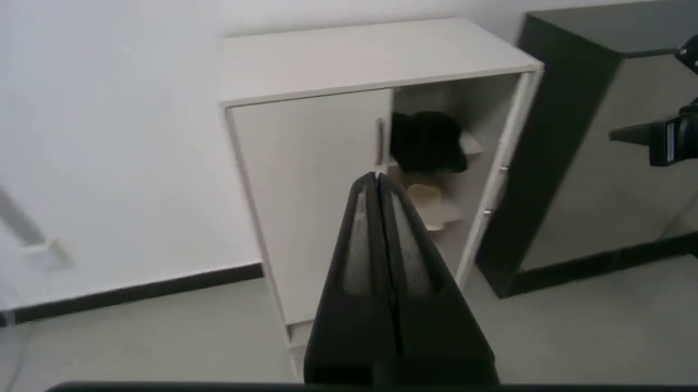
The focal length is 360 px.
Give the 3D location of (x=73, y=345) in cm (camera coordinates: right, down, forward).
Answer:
(-84.3, 45.0, 109.6)

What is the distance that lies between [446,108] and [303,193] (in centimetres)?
51.0

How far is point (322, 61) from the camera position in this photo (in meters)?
0.612

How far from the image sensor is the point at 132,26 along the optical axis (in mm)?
692

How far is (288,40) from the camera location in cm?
70.4

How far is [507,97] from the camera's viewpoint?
69.0cm

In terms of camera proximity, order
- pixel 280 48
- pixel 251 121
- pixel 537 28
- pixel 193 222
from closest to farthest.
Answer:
1. pixel 251 121
2. pixel 280 48
3. pixel 537 28
4. pixel 193 222

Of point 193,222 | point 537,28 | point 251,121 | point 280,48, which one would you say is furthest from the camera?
point 193,222

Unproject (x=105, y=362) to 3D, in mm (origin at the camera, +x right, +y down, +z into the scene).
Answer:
(-724, 486, 1063)

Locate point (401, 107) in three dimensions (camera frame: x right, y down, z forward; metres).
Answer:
(0.141, -0.243, 0.947)

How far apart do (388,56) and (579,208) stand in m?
0.691

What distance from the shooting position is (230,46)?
2.276 feet

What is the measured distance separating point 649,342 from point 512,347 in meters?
0.488

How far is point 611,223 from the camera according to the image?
3.534 ft

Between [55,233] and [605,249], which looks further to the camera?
[605,249]

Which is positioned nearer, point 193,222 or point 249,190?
point 249,190

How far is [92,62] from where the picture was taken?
2.350 feet

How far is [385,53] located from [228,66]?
0.272 meters

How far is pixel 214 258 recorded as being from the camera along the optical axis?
1.152 meters

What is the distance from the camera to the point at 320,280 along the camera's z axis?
0.862 m

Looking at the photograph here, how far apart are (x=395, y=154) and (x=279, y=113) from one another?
31.1cm

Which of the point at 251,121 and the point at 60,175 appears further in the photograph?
the point at 60,175

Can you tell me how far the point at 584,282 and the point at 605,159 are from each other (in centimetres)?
64.4
